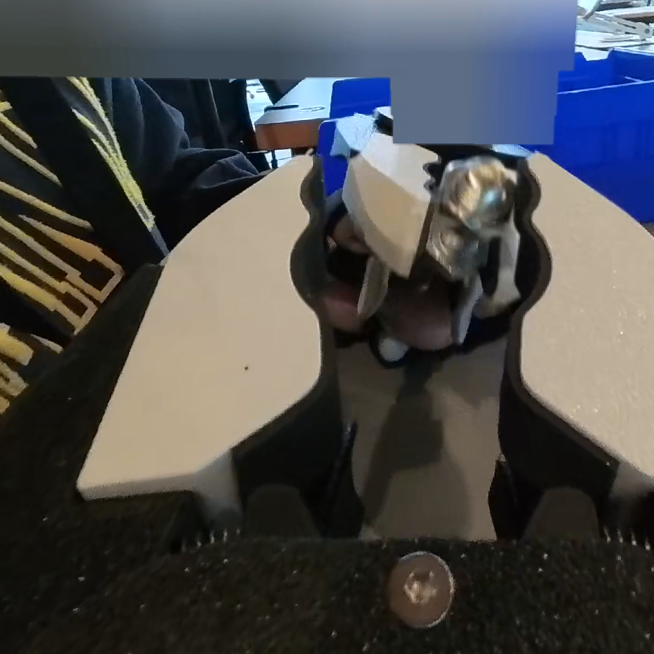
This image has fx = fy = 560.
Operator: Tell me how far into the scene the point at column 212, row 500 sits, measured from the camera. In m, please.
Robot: 0.071 meters.
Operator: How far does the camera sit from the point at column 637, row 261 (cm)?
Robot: 8.4 centimeters.
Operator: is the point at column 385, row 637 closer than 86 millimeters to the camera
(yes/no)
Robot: Yes.
